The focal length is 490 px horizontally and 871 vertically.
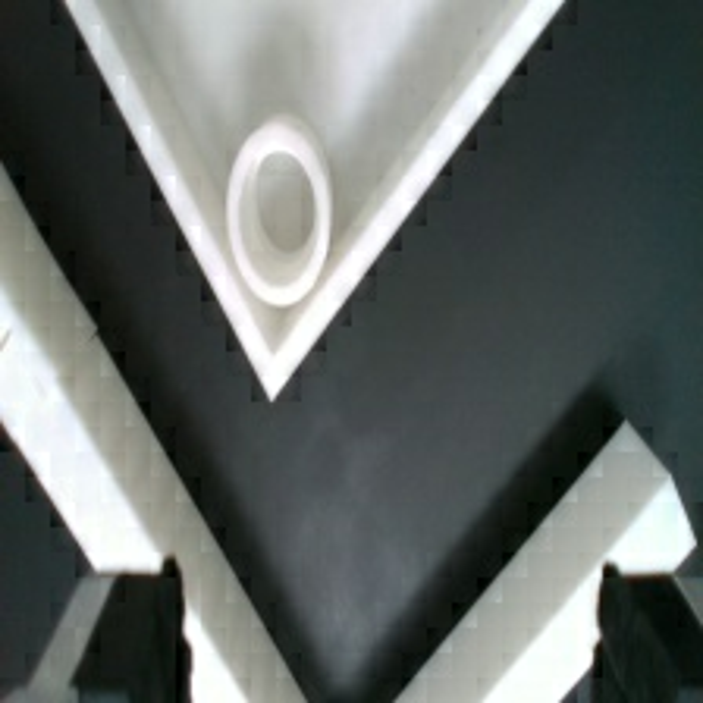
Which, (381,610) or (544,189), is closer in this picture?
(544,189)

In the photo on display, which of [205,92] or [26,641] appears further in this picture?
[26,641]

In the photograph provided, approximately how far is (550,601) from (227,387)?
0.134m

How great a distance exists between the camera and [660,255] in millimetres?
196

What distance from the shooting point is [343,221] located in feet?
0.605

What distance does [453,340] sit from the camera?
0.649ft

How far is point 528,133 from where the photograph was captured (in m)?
0.185

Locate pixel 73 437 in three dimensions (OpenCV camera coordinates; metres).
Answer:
(-0.094, 0.017, 0.166)

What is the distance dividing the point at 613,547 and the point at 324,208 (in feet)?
0.412

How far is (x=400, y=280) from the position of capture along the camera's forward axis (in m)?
0.193

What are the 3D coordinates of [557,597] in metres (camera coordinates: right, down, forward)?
(0.076, 0.054, 0.189)

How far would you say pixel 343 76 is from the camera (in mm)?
177

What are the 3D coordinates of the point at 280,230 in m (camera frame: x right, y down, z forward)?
(-0.028, -0.024, 0.183)

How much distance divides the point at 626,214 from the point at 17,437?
22.2 centimetres

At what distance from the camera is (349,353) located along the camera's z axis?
0.197m

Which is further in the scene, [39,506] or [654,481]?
[39,506]

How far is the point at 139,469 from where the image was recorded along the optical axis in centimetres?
18.4

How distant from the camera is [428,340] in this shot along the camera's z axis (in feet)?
0.648

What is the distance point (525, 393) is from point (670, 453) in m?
0.065

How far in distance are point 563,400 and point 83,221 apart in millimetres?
191

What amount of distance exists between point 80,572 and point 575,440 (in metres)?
0.209
